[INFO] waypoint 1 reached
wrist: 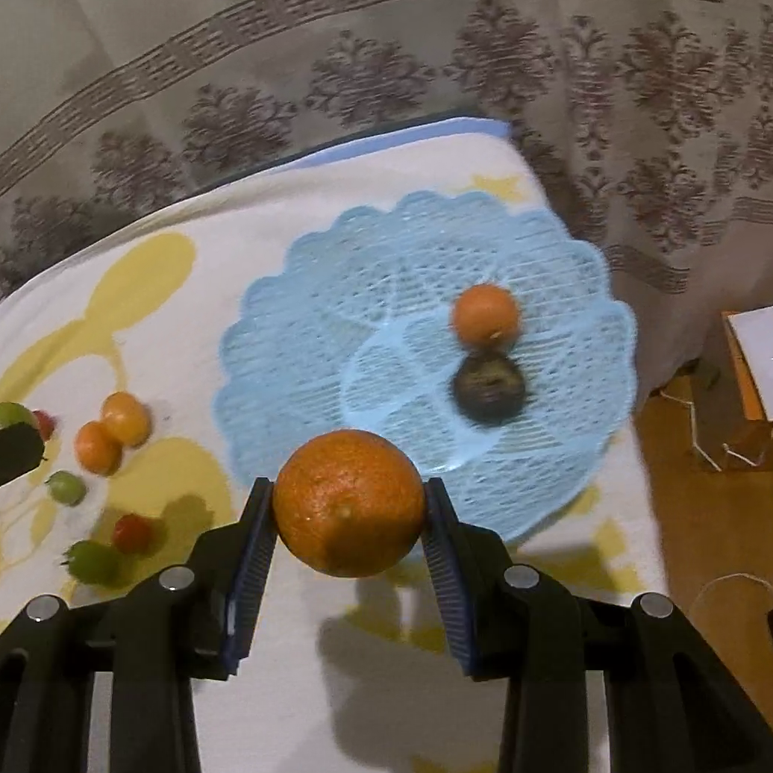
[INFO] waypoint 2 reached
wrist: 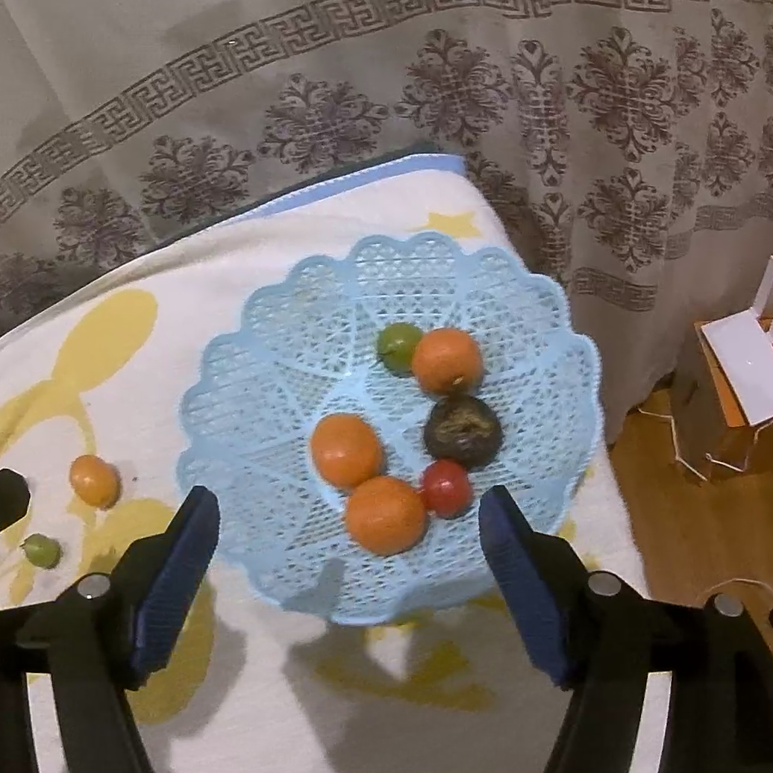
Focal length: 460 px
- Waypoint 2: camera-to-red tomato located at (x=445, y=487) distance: 20 cm.
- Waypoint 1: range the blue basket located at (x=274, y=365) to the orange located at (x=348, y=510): 18 cm.
